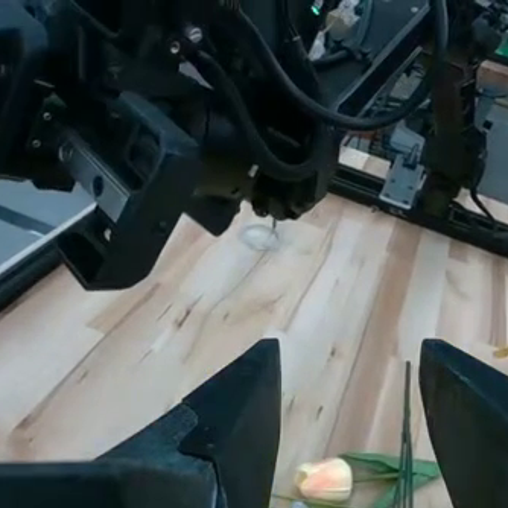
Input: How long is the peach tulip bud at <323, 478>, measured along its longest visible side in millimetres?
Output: 44
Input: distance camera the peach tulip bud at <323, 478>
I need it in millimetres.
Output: 377
